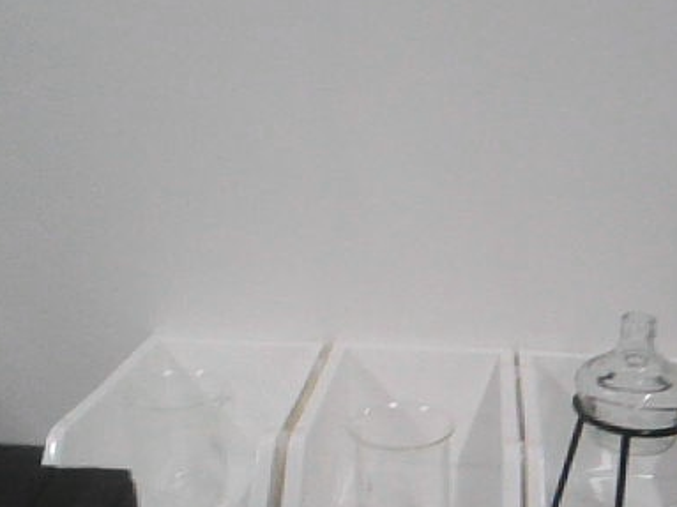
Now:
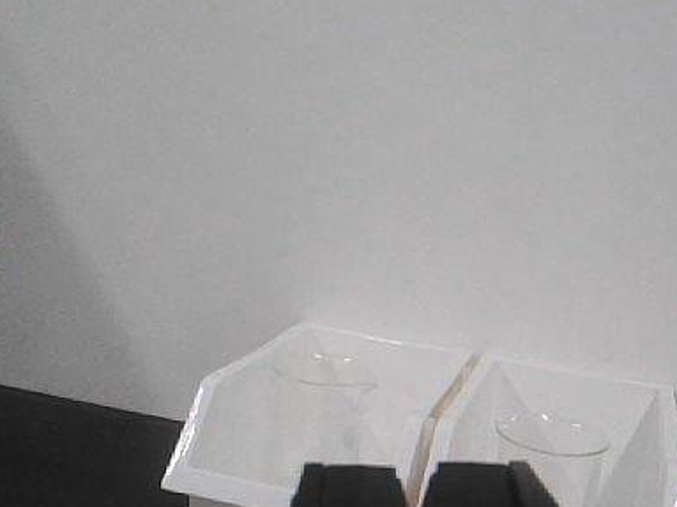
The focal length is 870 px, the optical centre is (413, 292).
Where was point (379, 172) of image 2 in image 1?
[204, 179]
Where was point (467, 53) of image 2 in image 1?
[274, 53]
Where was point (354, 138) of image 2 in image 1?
[173, 148]
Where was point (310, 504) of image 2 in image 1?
on the gripper
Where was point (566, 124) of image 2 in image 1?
[382, 114]
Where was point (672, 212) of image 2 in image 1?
[492, 189]
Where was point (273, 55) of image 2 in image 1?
[73, 71]
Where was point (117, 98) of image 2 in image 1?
out of view
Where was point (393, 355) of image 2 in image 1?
[247, 356]
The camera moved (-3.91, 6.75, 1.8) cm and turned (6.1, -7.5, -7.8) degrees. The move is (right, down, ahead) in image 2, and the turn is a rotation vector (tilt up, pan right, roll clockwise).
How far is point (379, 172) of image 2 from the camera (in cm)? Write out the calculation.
Match in image 1: (204, 179)
Lens distortion: small
Corrected for the turn = (204, 179) rotated by (-6.1, 7.5, 7.8) degrees = (333, 255)
Parallax in y = 255 − 172 = 83 px
Pixels from centre = 255 − 292 = -37 px
Depth = (focal length × move down − pixels from centre × move ahead) ÷ parallax = (870 × 6.75 − (-37) × 1.8) ÷ 83 = (5872.5 − (-66.6)) ÷ 83 = 5939.1 ÷ 83 = 71.6 cm
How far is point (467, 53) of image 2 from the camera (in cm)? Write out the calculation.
Match in image 1: (274, 53)
Lens distortion: small
Corrected for the turn = (274, 53) rotated by (-6.1, 7.5, 7.8) degrees = (417, 143)
Parallax in y = 143 − 53 = 90 px
Pixels from centre = 143 − 292 = -149 px
Depth = (focal length × move down − pixels from centre × move ahead) ÷ parallax = (870 × 6.75 − (-149) × 1.8) ÷ 90 = (5872.5 − (-268.2)) ÷ 90 = 6140.7 ÷ 90 = 68.2 cm
